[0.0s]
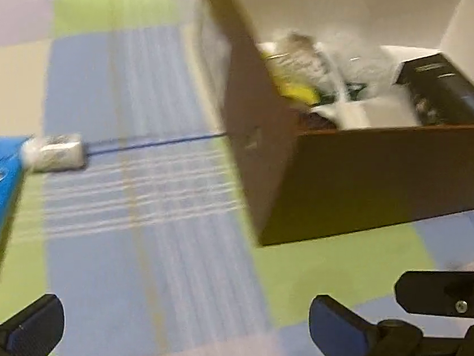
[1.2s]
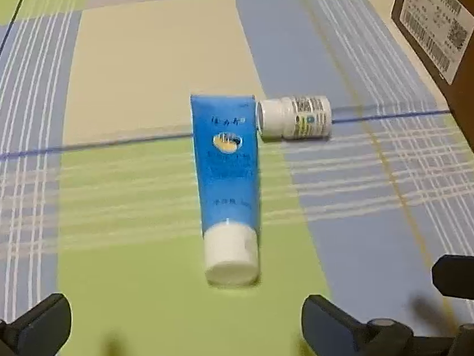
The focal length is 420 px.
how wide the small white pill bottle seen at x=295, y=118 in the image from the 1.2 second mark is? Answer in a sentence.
I'd put it at 2.8 centimeters.
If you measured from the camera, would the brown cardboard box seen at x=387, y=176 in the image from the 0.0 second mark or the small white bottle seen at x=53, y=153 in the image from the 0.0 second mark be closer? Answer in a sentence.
The brown cardboard box is the nearer one.
